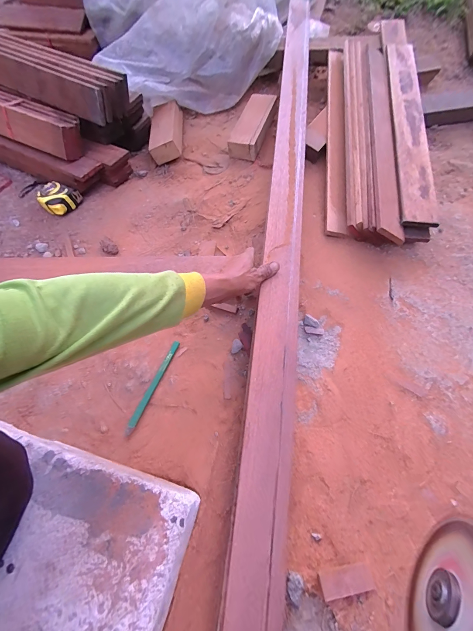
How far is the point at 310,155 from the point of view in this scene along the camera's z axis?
2.388 ft

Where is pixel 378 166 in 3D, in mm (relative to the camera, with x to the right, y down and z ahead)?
(295, -311, 617)

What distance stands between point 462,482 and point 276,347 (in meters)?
0.318

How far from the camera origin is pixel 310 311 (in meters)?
0.556

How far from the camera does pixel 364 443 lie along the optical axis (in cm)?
43.5

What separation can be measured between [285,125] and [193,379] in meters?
0.599

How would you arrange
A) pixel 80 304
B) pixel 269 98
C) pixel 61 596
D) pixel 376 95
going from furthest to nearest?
pixel 269 98, pixel 376 95, pixel 61 596, pixel 80 304

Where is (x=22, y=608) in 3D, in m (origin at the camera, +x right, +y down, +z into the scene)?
(-0.213, 0.290, 0.293)

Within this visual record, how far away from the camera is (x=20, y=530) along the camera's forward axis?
12.76 inches

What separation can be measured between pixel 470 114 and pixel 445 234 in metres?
0.448

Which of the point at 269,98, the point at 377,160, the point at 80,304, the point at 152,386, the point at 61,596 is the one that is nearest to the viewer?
the point at 80,304

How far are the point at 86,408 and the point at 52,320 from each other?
297 mm

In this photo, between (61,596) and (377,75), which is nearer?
(61,596)

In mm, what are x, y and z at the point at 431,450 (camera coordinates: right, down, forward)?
(283, 196, 430)

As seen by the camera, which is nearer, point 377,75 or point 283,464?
point 283,464

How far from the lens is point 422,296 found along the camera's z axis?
1.801 feet

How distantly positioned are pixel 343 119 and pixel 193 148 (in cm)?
38.1

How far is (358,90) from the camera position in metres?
0.736

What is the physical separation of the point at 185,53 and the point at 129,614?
107.4cm

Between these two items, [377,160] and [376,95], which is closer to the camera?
[377,160]

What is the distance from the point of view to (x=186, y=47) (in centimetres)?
74.9

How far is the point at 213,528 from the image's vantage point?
0.396 m

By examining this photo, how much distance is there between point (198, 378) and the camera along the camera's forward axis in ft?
1.652
